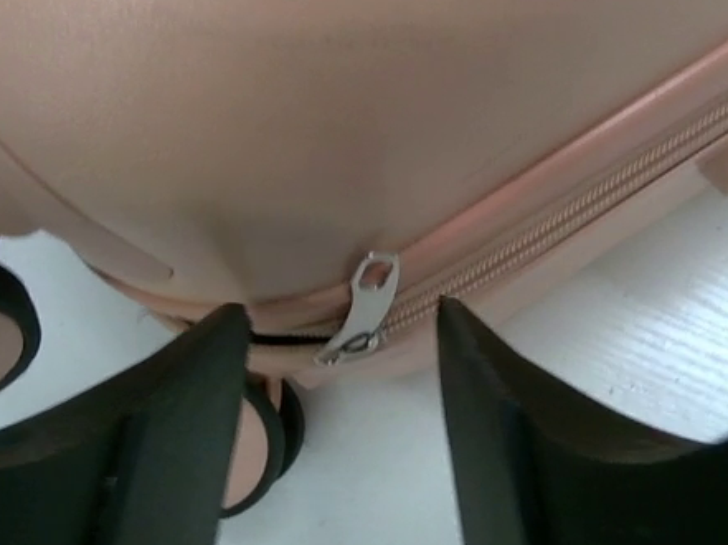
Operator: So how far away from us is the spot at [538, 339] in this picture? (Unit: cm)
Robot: 28.1 centimeters
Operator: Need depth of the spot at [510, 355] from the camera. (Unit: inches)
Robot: 4.2 inches
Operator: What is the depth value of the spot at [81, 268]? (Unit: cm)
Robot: 35.6 centimeters
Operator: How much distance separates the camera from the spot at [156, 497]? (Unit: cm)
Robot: 8.5 centimeters
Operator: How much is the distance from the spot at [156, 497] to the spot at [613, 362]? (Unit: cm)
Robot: 22.6 centimeters
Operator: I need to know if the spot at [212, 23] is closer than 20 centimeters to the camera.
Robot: yes
